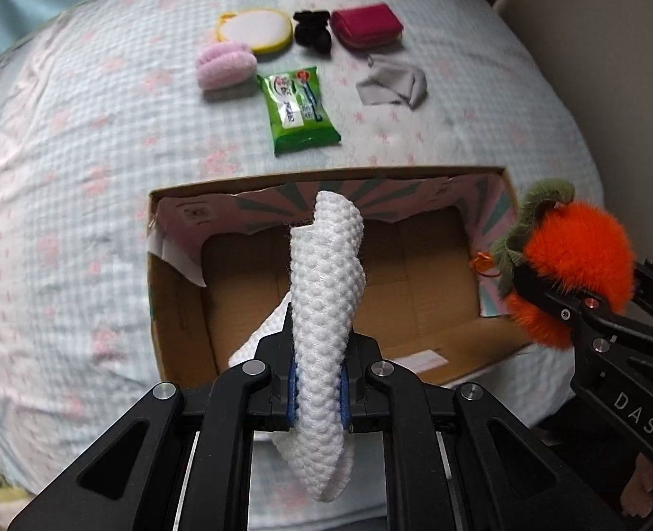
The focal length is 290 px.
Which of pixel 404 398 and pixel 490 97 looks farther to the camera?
pixel 490 97

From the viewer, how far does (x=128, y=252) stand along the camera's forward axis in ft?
0.843

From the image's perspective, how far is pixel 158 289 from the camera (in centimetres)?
17.9

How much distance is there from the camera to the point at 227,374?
0.250 feet

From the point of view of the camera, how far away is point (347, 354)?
0.297 ft

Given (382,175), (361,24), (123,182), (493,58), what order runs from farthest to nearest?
1. (493,58)
2. (361,24)
3. (123,182)
4. (382,175)

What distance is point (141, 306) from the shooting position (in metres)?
0.253

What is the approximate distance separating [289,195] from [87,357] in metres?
0.284

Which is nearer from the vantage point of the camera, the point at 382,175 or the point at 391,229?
the point at 382,175

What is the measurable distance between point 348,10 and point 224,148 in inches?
10.29

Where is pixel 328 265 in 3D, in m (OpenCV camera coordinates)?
(0.001, 0.000, 0.093)

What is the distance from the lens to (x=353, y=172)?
0.676 ft

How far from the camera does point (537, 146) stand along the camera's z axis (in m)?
0.352

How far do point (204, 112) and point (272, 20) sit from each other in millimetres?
173

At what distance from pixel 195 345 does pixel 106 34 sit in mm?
525

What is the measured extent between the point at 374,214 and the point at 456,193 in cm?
8.8

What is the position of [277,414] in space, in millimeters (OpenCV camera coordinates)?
(-12, 40, 70)

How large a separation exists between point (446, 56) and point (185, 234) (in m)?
0.451

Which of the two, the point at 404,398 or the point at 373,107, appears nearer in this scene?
the point at 404,398

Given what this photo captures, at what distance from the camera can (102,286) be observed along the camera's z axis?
24.7cm

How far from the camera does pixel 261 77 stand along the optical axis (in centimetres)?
28.7

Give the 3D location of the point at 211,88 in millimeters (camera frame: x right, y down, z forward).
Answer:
(-137, -208, 282)

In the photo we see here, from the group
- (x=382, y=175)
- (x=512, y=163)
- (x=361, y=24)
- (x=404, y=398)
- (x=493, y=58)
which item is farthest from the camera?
(x=493, y=58)
